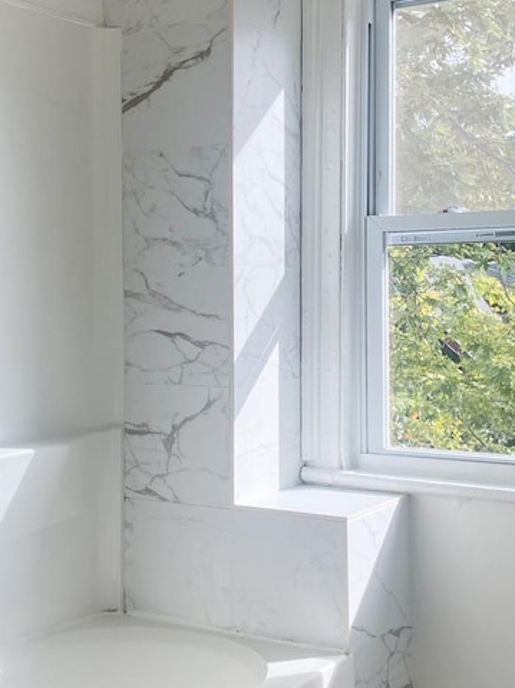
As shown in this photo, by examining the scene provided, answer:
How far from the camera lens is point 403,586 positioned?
280cm

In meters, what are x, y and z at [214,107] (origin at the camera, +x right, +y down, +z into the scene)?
(-0.11, -0.60, 2.69)

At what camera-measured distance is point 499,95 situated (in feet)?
8.95

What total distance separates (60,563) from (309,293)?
0.97m

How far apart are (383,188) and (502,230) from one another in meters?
0.37

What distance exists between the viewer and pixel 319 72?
291cm

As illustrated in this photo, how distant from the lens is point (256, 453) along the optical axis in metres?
2.79

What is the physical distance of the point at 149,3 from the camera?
278cm

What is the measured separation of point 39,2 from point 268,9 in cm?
59

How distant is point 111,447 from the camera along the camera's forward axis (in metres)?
2.86

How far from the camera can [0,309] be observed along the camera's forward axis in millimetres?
2572

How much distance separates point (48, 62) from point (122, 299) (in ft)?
2.08

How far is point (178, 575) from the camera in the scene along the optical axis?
279cm

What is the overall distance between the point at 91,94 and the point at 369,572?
1423 millimetres

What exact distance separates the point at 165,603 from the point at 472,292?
1.15 meters

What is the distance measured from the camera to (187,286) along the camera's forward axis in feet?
9.03

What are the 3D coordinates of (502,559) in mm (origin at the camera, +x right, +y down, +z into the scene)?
(621, 545, 2688)

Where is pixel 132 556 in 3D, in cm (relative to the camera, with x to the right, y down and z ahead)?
(-33, 57, 287)
